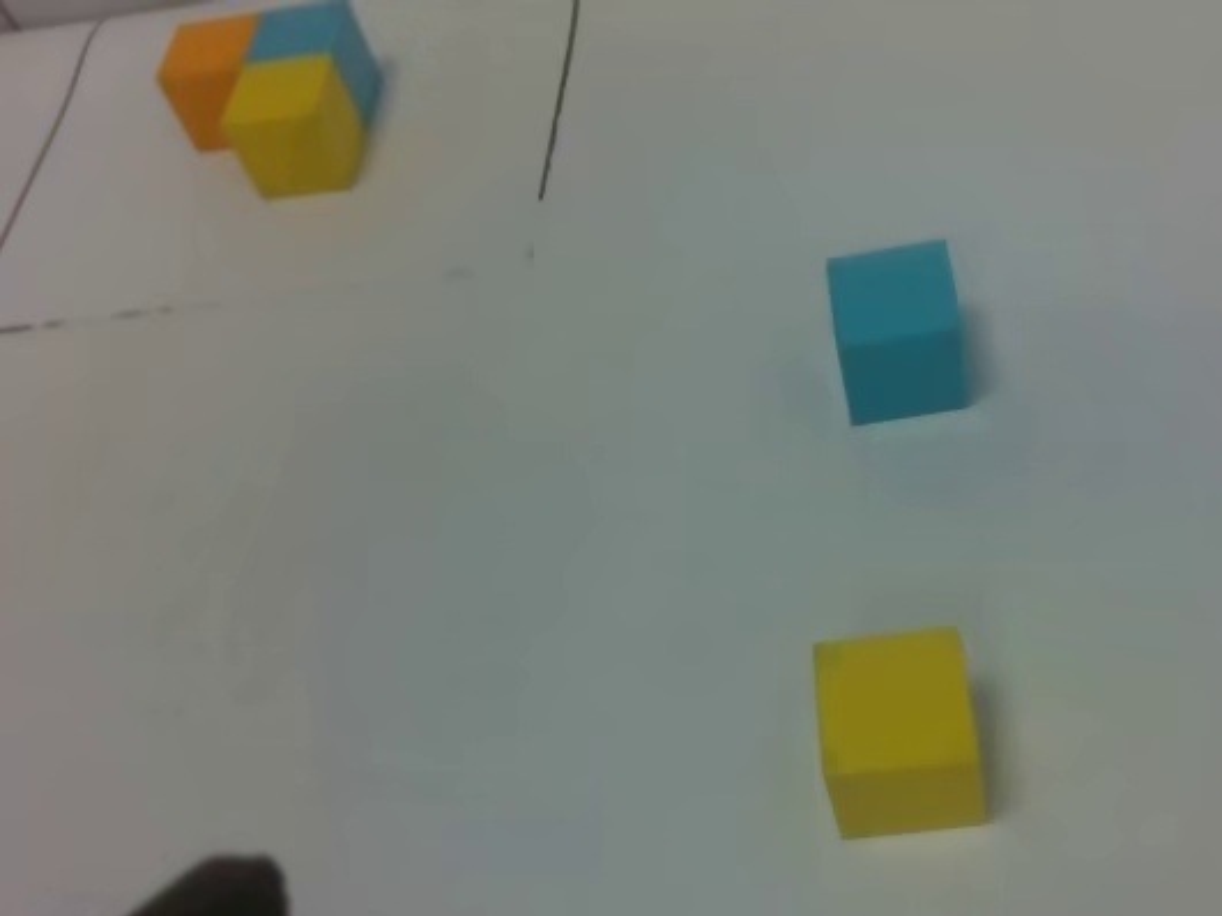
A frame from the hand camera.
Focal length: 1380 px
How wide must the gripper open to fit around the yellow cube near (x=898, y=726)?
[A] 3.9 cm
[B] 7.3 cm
[A]
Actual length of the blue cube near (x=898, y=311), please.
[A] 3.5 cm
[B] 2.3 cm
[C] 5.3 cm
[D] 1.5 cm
[C]
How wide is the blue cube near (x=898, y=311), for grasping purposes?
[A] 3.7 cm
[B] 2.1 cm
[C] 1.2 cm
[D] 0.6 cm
[A]
